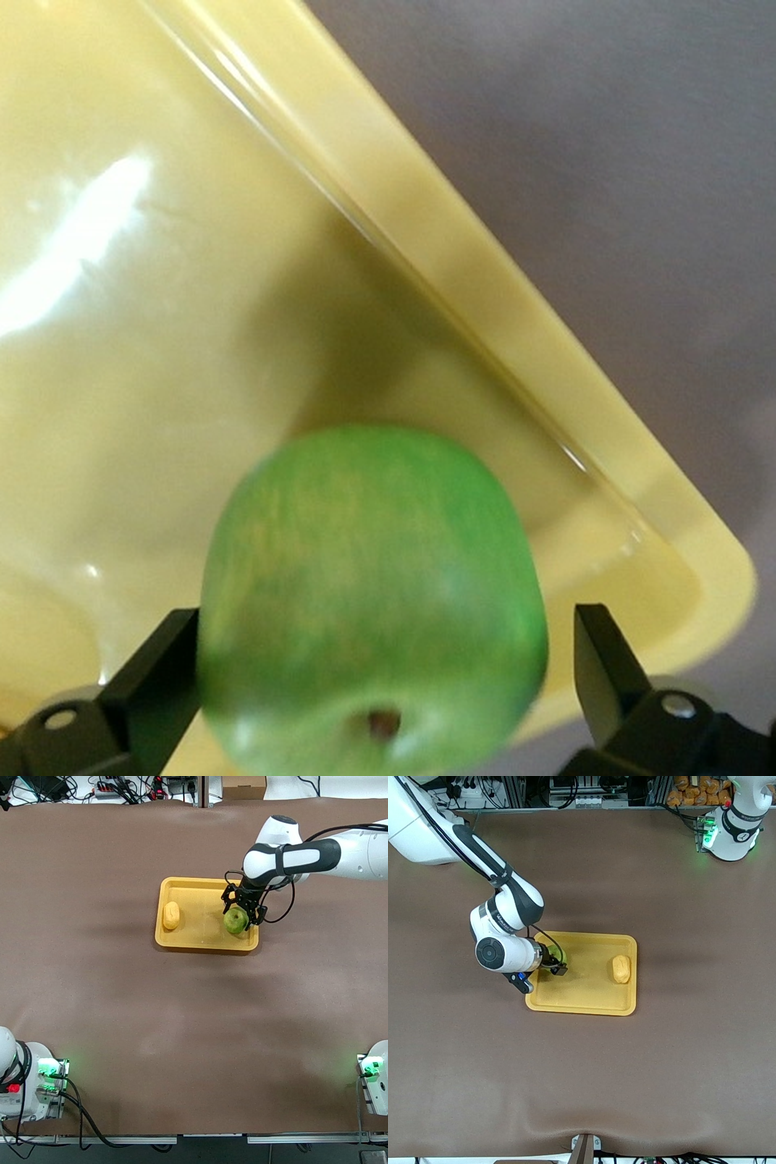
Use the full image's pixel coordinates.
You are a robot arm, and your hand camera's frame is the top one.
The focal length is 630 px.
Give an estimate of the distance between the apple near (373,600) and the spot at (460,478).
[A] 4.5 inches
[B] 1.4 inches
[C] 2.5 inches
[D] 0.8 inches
[B] 1.4 inches
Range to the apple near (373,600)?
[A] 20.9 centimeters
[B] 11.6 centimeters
[B] 11.6 centimeters
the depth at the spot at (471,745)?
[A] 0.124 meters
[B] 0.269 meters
[A] 0.124 meters
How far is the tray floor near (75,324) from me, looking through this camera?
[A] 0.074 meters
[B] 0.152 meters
[B] 0.152 meters
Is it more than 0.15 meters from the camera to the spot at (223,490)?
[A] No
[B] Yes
[B] Yes
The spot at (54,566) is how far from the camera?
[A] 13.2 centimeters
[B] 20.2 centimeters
[B] 20.2 centimeters
